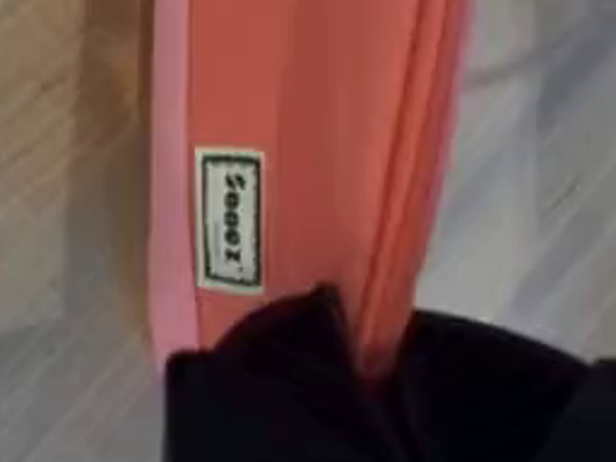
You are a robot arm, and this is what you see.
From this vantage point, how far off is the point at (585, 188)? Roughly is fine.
34 centimeters.
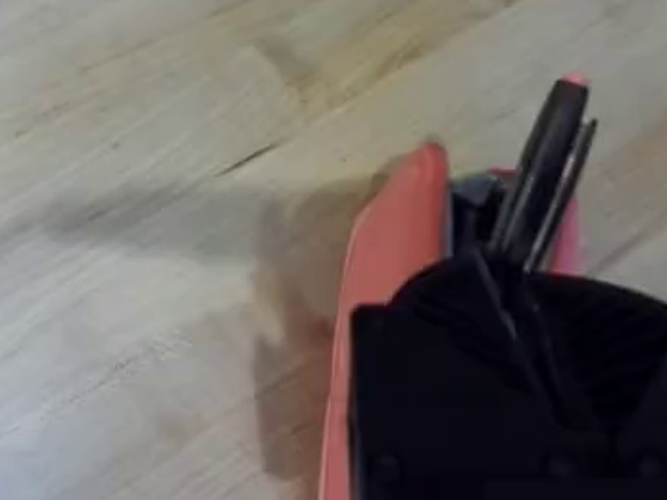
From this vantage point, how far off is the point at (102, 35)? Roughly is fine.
32 centimeters.
